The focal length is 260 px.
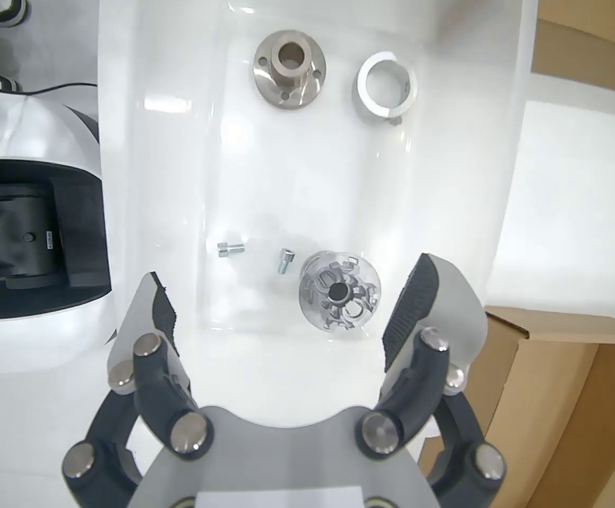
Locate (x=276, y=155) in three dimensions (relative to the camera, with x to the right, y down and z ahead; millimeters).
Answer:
(-27, -80, 212)

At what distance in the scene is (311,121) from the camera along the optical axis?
210mm

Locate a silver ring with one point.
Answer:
(387, 87)

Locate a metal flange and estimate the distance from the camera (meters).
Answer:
[289,70], 0.178 meters

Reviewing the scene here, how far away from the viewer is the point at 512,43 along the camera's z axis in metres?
0.127

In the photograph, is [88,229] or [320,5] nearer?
[320,5]

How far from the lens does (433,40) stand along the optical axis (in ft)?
0.655

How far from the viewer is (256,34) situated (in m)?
0.193

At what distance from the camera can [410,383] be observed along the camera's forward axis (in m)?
0.071

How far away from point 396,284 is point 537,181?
0.579ft

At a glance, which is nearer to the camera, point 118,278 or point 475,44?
point 475,44

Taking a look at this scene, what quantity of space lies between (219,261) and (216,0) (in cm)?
21.8

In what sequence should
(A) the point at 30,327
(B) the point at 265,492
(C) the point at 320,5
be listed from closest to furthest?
(B) the point at 265,492 → (C) the point at 320,5 → (A) the point at 30,327

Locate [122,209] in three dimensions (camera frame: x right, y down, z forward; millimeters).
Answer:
(-157, -36, 203)

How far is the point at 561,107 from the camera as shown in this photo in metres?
0.233

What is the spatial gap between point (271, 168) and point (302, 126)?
0.045m

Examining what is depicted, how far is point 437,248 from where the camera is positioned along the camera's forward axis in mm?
240

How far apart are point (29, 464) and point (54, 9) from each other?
5.057 ft

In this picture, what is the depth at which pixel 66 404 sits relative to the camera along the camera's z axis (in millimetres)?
770
